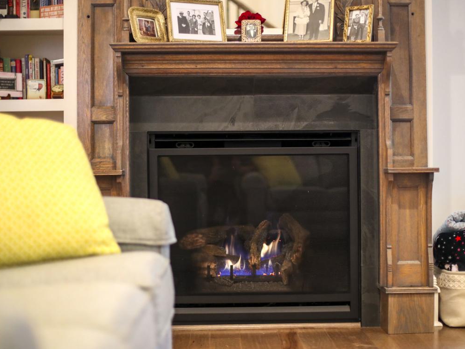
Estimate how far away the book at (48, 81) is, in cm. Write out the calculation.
Edges: (48, 60), (49, 98)
Actual span ≈ 18.2 cm
Apparent span = √((49 - 48)² + (98 - 60)²) = 38 px
Focal length ≈ 510 px
Depth = focal length × actual span / apparent span = 510 × 18.2 / 38 = 244.3 cm
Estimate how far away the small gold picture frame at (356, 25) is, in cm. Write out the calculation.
Edges: (358, 5), (358, 41)
Actual span ≈ 15.5 cm
Apparent span = 41 - 5 = 36 px
Depth = focal length × actual span / apparent span = 510 × 15.5 / 36 = 219.6 cm
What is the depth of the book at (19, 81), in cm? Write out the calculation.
Edges: (18, 58), (21, 98)
Actual span ≈ 19.0 cm
Apparent span = √((21 - 18)² + (98 - 58)²) = 40 px
Depth = focal length × actual span / apparent span = 510 × 19.0 / 40 = 242.2 cm
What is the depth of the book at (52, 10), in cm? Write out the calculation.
Edges: (39, 11), (63, 11)
Actual span ≈ 11.2 cm
Apparent span = 63 - 39 = 24 px
Depth = focal length × actual span / apparent span = 510 × 11.2 / 24 = 238.0 cm
